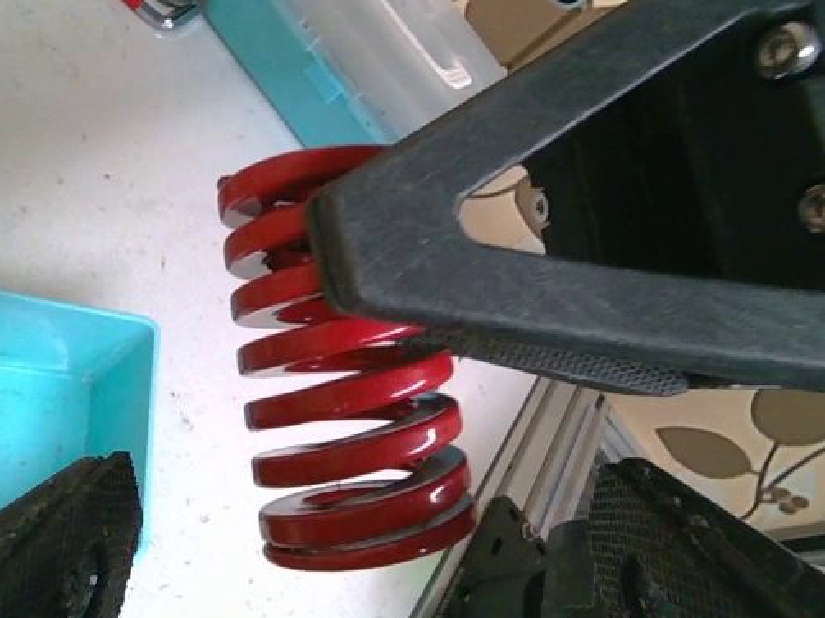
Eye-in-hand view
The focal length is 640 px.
What is the separation between the fingertips and the small red spring @ x=348, y=525 in m? No need to be exact. Return JSON.
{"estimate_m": 0.02}
